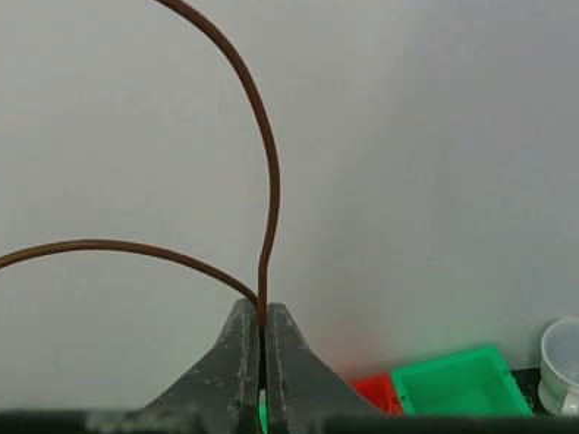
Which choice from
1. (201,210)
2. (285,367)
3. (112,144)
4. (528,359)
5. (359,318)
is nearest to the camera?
(285,367)

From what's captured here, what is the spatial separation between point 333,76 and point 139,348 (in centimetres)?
35.6

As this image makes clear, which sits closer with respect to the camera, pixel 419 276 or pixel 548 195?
pixel 548 195

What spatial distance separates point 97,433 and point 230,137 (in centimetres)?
39.5

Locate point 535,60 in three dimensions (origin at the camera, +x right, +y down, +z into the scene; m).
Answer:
(0.168, -0.107, 0.401)

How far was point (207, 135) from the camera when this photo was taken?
1.368 ft

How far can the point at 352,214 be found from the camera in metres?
0.48

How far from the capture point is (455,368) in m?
0.63

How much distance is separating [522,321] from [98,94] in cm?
48.6

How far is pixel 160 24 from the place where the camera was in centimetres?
35.9

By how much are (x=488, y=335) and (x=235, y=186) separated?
0.35 metres

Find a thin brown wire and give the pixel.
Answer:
(241,68)

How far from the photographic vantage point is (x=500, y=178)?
0.47 meters

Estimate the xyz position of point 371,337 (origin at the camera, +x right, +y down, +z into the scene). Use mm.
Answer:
(87, 130, 614)

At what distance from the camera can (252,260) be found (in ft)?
1.68

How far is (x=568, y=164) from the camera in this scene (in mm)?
468

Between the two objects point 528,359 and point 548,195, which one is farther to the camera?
point 528,359

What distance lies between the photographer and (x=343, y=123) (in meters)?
0.42
